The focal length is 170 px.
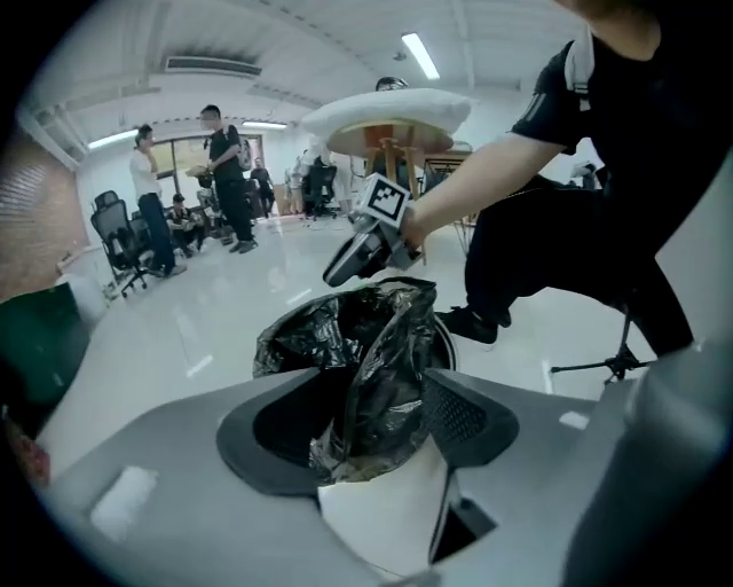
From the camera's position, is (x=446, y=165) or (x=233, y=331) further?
(x=446, y=165)

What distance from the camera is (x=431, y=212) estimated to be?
0.268 m

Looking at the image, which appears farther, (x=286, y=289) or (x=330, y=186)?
(x=330, y=186)

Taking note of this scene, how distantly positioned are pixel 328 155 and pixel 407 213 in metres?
0.809

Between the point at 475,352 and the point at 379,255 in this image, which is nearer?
the point at 379,255

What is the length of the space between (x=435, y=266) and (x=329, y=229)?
1.727 meters

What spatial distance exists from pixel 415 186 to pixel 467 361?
2.836 ft

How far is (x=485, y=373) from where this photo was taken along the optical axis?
0.445m

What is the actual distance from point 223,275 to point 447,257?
1.826 m

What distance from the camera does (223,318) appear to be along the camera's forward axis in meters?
0.717

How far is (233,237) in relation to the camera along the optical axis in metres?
2.371

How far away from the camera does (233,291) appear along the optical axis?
3.097 feet

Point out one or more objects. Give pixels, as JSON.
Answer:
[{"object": "bag", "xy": [387, 373]}]

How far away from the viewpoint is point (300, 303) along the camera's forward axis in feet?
2.709

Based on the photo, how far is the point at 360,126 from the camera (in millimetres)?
470

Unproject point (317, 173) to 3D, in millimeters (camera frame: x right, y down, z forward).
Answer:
(-902, -2005, 2649)

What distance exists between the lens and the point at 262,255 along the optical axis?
1554 millimetres

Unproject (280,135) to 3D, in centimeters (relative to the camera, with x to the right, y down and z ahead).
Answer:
(-262.6, -448.2, 376.6)
